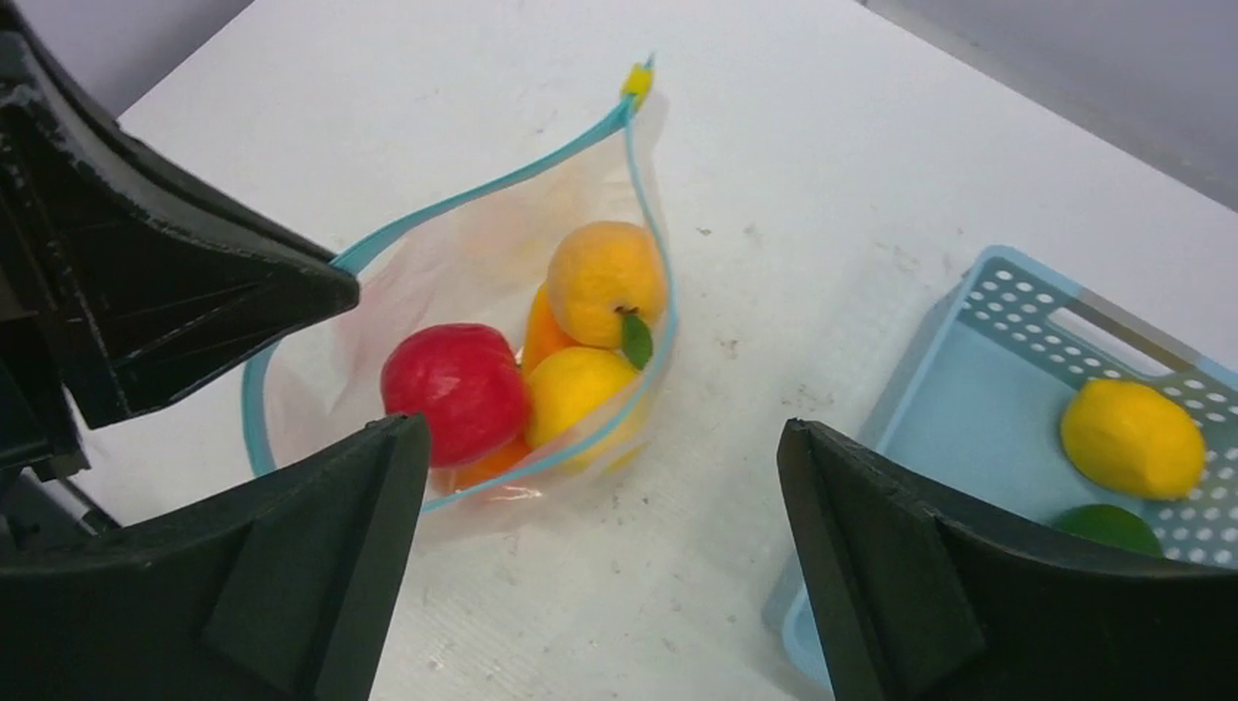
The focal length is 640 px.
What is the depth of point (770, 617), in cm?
41.3
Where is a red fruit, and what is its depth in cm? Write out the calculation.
Position in the image: (453, 380)
Endpoints: (422, 330), (487, 453)
Size in pixels = √((487 - 422)² + (453 - 330)²) = 139 px
Actual size ≈ 6.9 cm
Depth = focal length × actual size / size in pixels = 640 × 6.9 / 139 = 31.8 cm
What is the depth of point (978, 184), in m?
0.519
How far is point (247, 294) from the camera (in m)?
0.187
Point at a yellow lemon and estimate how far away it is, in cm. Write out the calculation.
Position in the image: (1132, 438)
Endpoints: (1115, 491), (1153, 388)
Size in pixels = √((1153 - 1115)² + (491 - 388)²) = 110 px
Actual size ≈ 7.1 cm
Depth = focal length × actual size / size in pixels = 640 × 7.1 / 110 = 41.3 cm
